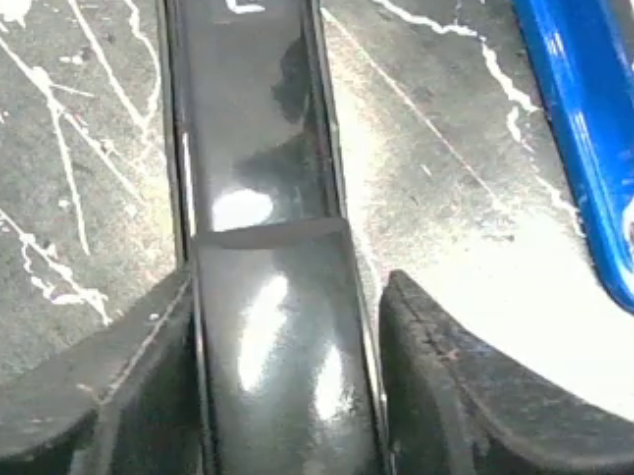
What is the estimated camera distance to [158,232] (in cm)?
17.9

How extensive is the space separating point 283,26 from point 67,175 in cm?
7.1

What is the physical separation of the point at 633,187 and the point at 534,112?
28 mm

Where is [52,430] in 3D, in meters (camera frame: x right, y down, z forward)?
(-0.024, 0.018, 0.071)

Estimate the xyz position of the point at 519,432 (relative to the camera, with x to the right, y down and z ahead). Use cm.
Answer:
(1.9, 1.8, 7.3)

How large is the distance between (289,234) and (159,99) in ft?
0.24

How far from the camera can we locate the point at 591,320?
0.604 ft

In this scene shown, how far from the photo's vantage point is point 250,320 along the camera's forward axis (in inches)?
4.63

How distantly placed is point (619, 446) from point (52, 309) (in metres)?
0.14

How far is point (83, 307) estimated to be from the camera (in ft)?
0.58

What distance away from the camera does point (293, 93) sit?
0.13 m

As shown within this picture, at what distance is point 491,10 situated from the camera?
0.607 ft

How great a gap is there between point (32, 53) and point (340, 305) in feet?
0.35

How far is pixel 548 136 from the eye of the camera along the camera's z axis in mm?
185

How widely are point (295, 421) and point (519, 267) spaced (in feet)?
0.29

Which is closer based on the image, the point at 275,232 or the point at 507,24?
the point at 275,232

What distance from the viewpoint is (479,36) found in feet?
0.61

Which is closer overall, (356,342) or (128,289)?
(356,342)

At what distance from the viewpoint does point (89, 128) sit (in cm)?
17.8

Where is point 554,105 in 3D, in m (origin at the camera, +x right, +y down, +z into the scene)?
(0.056, -0.031, 0.181)

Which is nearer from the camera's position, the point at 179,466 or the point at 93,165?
the point at 179,466
